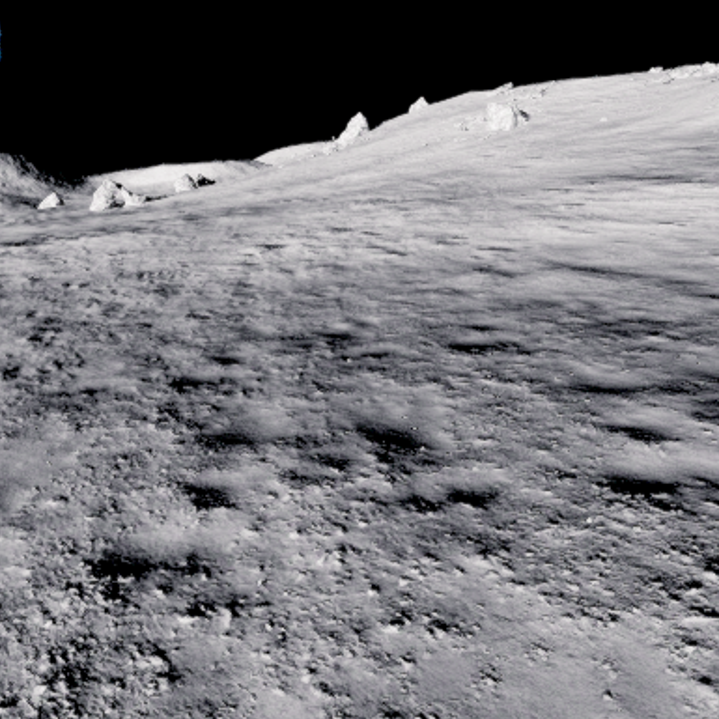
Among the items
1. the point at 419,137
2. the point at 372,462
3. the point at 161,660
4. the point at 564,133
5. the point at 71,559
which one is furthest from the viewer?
the point at 419,137

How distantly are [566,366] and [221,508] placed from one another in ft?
15.9

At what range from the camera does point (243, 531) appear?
4.90 metres

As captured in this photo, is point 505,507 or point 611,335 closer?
point 505,507

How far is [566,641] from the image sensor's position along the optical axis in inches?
144

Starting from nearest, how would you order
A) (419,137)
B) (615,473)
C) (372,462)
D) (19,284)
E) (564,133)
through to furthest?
(615,473) → (372,462) → (19,284) → (564,133) → (419,137)

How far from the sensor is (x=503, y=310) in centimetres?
1078

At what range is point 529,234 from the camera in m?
17.6

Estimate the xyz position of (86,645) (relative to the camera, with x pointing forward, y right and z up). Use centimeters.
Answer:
(384, -171, -176)

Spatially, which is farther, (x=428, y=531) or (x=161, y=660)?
(x=428, y=531)

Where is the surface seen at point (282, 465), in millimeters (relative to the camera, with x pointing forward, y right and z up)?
(5901, -757, -1000)

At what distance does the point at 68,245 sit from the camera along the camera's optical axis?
28680mm

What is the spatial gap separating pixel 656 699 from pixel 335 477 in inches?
117

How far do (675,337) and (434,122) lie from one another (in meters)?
55.6

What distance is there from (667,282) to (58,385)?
10.9 m

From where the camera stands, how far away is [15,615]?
413 cm

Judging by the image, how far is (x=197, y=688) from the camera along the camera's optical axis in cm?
349

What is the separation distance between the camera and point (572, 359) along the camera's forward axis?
8.17m

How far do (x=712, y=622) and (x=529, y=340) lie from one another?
18.5 ft

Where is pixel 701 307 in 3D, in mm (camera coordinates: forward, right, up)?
(9957, 5479, 904)

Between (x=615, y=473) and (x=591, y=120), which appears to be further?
(x=591, y=120)

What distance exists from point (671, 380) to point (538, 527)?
356 centimetres

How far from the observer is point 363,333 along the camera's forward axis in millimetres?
10178
